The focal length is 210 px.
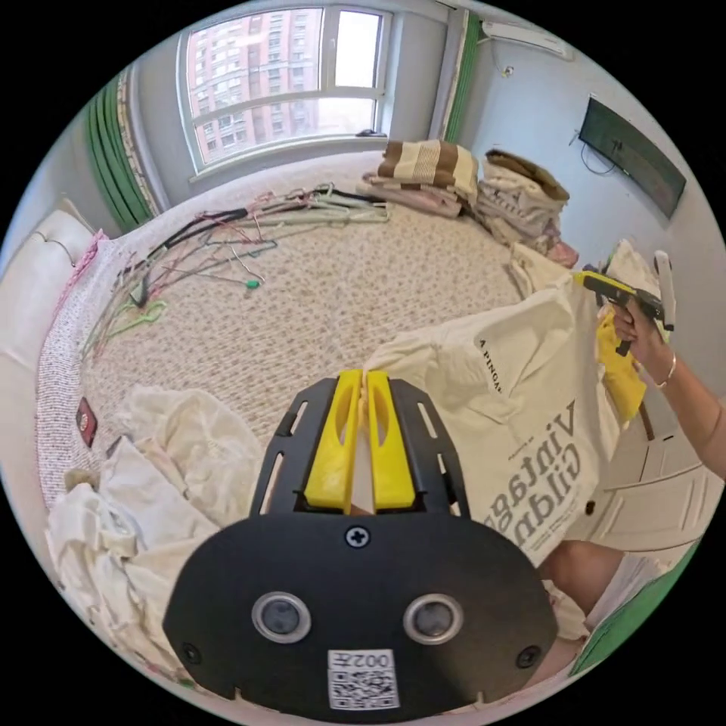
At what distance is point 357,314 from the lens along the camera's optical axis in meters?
0.408

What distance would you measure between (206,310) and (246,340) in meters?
0.159

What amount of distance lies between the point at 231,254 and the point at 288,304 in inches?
11.79

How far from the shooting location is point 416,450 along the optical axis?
7.5cm

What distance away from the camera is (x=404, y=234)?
544mm

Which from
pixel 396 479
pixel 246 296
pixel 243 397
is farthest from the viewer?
pixel 246 296

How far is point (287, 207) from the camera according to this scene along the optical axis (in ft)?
1.875

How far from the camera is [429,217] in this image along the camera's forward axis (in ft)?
2.009

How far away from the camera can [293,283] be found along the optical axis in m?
0.449

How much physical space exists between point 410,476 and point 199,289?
2.064ft

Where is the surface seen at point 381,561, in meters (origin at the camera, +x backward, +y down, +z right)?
(-0.040, 0.047, 0.004)

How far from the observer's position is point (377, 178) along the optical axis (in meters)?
0.560

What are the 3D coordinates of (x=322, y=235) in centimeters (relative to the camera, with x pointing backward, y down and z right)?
(-52.7, -38.0, -12.5)

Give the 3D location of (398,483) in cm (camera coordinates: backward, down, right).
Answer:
(-6.5, 3.8, 1.1)

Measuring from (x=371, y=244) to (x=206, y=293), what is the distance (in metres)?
0.445

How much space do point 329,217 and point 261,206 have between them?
0.958 feet

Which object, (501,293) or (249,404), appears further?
(501,293)

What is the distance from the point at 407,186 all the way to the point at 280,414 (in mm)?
784

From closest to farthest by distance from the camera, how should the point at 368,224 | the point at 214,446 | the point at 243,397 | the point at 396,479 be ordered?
1. the point at 396,479
2. the point at 214,446
3. the point at 243,397
4. the point at 368,224

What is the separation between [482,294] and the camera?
0.463 meters

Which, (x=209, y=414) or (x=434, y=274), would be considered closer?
(x=209, y=414)

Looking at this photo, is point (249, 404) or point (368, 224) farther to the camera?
point (368, 224)

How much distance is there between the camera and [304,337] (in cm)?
39.0
